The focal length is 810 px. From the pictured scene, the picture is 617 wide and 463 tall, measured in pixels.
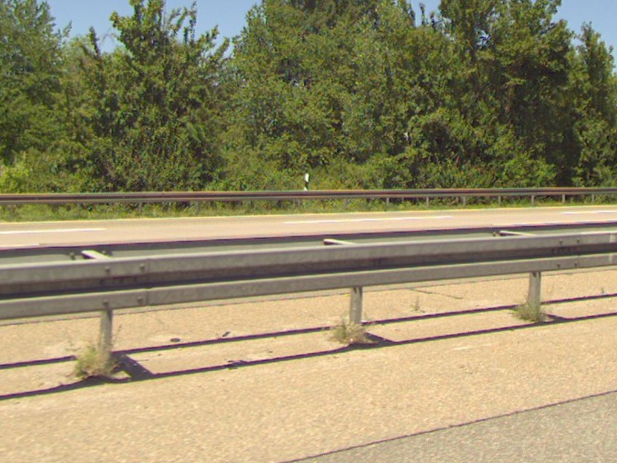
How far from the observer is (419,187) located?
3172cm

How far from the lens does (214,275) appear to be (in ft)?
17.6

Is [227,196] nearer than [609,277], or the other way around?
[609,277]

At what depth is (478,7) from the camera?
35.8 metres

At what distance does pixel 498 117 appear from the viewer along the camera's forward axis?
37535 millimetres

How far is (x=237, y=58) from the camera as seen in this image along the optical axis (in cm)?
5765

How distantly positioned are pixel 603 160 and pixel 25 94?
34.5 meters

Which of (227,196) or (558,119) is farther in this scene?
(558,119)

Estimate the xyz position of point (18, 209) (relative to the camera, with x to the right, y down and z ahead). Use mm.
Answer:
(-8711, -645, 24183)

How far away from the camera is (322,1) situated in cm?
6118

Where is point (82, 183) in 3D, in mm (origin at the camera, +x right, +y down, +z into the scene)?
(-7693, -1577, 27313)

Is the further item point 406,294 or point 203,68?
point 203,68

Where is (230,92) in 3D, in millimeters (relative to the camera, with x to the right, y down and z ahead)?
(-5632, -9641, 57944)

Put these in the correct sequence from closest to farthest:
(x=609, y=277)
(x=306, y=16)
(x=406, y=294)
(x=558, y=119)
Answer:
(x=406, y=294) < (x=609, y=277) < (x=558, y=119) < (x=306, y=16)

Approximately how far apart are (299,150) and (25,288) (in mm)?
51348

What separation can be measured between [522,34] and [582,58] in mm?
6747

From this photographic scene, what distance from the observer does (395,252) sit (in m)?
6.19

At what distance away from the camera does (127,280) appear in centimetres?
504

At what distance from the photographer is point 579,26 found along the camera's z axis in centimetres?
4353

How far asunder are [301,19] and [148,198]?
3787 cm

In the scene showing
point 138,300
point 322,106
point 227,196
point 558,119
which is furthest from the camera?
point 322,106

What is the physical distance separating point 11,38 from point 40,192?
3125 centimetres

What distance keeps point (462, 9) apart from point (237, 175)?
12.9m
